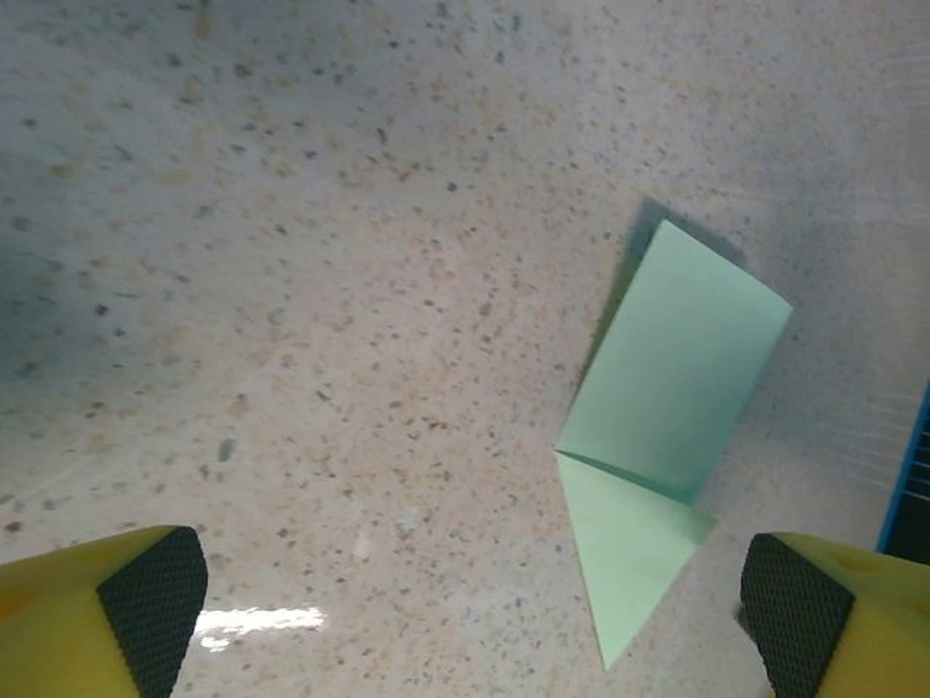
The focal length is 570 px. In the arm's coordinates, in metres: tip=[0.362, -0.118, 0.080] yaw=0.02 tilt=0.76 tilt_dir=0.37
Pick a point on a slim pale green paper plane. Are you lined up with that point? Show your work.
Slim pale green paper plane: pixel (702, 304)
Going straight down, the gripper lands at: (293, 435)
Error right in the picture ≈ 0.194 m
Error up in the picture ≈ 0.014 m
Picture right, in the arm's axes = (cos(yaw), sin(yaw)) = (cos(0.02), sin(0.02)) = (1.000, 0.020)
Picture up, in the arm's axes = (-sin(yaw), cos(yaw)) = (-0.020, 1.000)
Move = error right × picture right + error up × picture up = 0.194 × (1.000, 0.020) + 0.014 × (-0.020, 1.000) = (0.194, 0.018) m
Goal = tip + move = (0.362, -0.118) + (0.194, 0.018) = (0.556, -0.100) m
Distance to move = √(0.194² + 0.018²) = 0.195 m
Lined up (within 0.02 m)? 0.195 ≥ 0.02, so no
